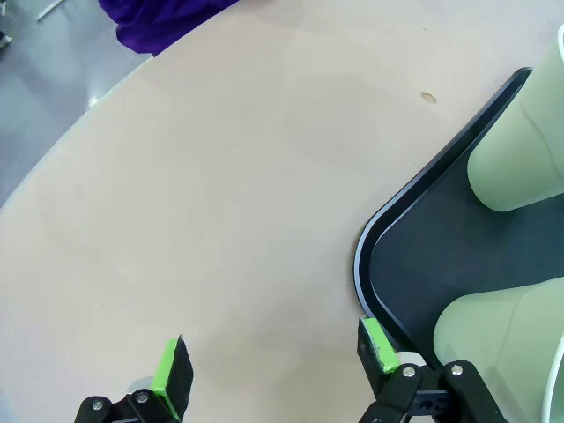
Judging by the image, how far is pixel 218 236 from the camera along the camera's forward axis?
24.0 cm

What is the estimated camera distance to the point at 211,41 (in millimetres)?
284

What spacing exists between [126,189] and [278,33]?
0.205m

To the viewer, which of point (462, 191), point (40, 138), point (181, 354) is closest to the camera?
point (181, 354)

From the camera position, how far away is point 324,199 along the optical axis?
24.0cm

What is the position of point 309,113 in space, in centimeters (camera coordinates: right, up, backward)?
(2.9, 8.8, -25.7)

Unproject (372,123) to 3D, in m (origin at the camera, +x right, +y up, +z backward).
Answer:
(0.081, 0.079, -0.252)

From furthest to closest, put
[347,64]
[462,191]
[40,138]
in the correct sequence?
[40,138] → [347,64] → [462,191]

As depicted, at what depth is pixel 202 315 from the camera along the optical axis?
227 mm

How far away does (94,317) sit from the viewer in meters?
0.233

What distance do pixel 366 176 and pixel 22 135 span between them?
1.762 m

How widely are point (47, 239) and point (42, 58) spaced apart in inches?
74.31

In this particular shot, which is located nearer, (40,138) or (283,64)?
(283,64)

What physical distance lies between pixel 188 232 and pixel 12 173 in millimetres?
1601

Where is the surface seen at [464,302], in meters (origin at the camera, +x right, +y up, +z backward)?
(0.132, -0.059, -0.192)

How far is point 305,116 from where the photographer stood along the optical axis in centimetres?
25.7

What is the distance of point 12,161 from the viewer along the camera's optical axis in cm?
122.4

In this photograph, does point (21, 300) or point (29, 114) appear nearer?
point (21, 300)

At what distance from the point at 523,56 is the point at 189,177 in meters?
0.399

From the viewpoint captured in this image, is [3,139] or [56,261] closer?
[56,261]

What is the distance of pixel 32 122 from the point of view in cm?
126.2

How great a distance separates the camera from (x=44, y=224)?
10.04 inches

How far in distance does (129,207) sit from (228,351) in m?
0.142
